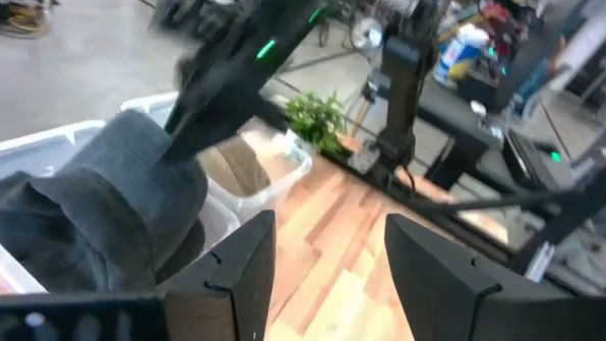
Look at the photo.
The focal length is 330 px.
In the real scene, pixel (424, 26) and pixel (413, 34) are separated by 1.7 cm, point to point.
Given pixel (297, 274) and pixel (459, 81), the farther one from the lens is pixel (459, 81).
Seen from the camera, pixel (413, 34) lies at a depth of 47.4 cm.
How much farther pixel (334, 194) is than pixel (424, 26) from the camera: 29.9 cm.
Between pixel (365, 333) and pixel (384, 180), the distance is 38.4 cm.
